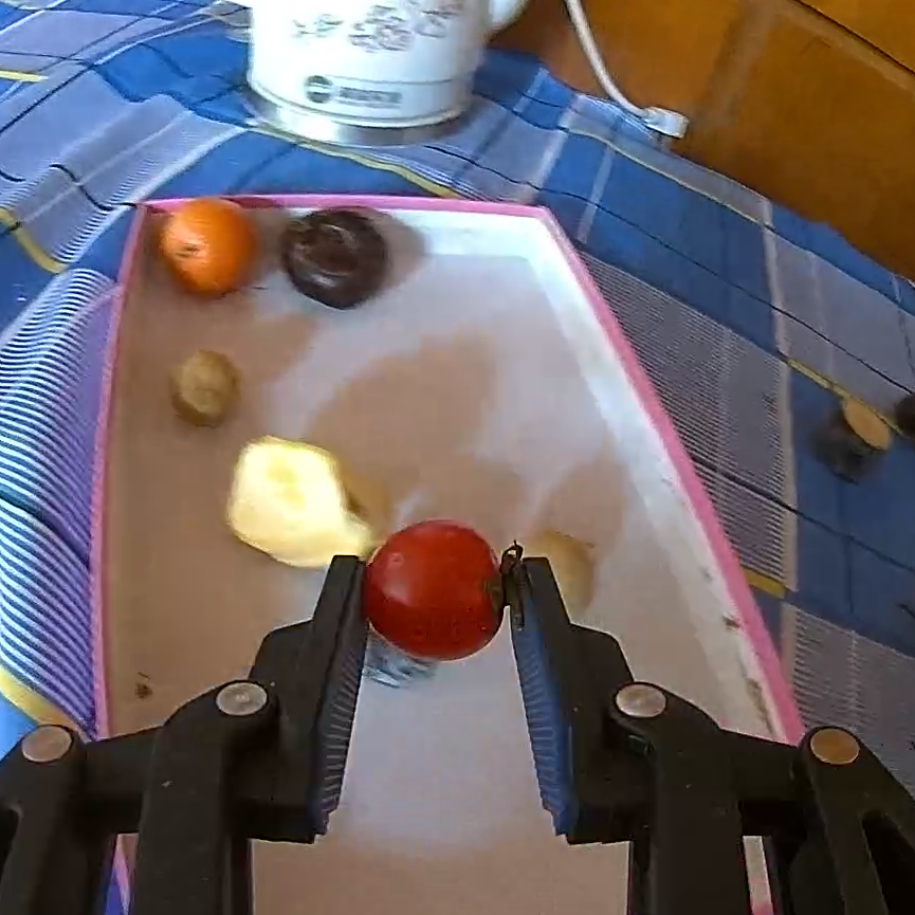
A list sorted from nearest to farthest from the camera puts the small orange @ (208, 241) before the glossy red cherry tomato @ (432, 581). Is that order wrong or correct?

wrong

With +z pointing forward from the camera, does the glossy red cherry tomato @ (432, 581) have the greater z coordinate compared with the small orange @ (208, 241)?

no

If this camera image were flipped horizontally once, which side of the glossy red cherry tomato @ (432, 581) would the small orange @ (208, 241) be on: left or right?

right

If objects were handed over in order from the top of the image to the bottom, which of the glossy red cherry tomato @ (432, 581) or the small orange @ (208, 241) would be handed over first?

the small orange

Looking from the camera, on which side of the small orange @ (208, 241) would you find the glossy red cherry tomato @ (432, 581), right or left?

right

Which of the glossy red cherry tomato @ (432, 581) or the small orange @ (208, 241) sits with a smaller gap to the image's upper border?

the small orange

